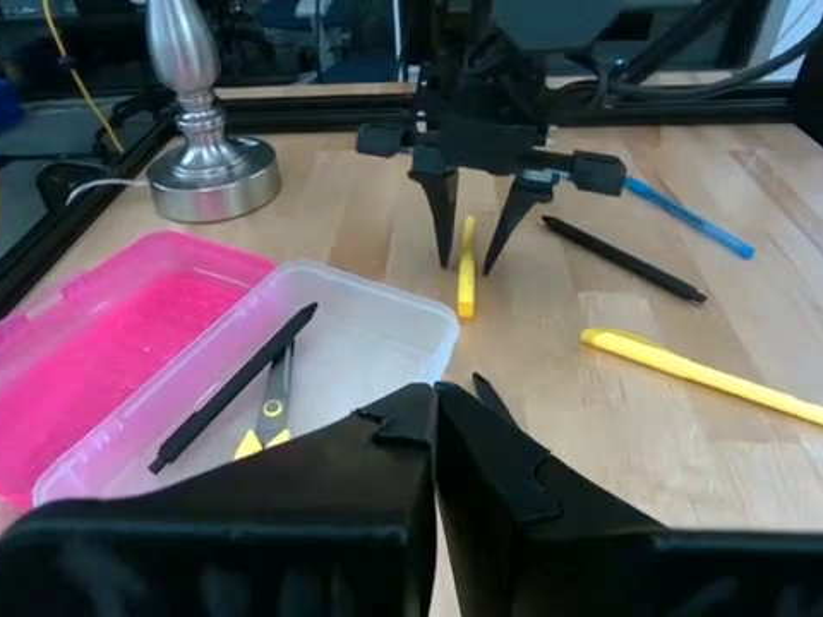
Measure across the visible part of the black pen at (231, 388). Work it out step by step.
True size ≈ 14.7 cm
Endpoints: (150, 470), (316, 304)
Apparent size = √((316 − 150)² + (470 − 304)²) = 235 px
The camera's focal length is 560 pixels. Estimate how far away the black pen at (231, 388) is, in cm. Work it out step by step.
Distance = focal length × true size / apparent size = 560 × 14.7 / 235 = 35.0 cm
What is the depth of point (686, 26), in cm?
56.0
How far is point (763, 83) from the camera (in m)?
0.637
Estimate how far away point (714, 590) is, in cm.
3.5
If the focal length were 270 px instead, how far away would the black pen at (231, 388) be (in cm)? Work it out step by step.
Distance = focal length × true size / apparent size = 270 × 14.7 / 235 = 16.9 cm
